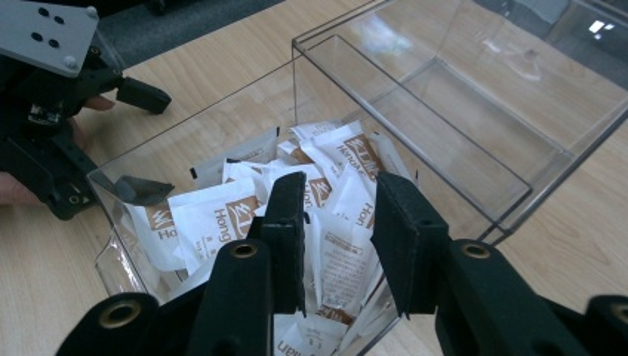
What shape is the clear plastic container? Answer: It is rectangular.
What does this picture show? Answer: A black gripper is held over an open clear plastic box of white and brown sachets on a wooden table, with another black gripper device at the left.
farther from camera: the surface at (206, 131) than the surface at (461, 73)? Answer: No.
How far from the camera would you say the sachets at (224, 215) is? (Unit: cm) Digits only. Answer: 18.3
